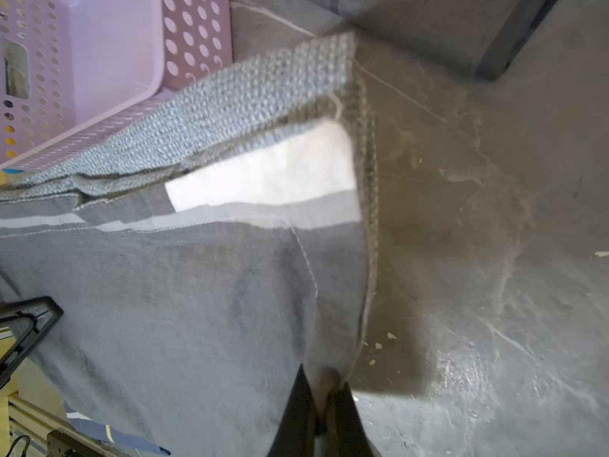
The surface at <394, 365> is more remote from the camera than the surface at <607, 274> by two inches.
The surface at <445, 266> appears at a camera distance of seven inches.
Seen from the camera, the surface at <544, 52> lies at a depth of six inches.
Checking the surface at <205, 381> against the surface at <29, 64>, the farther from the camera turns out to be the surface at <29, 64>.
In this image, the depth of the surface at <409, 53> is roughly seven inches.
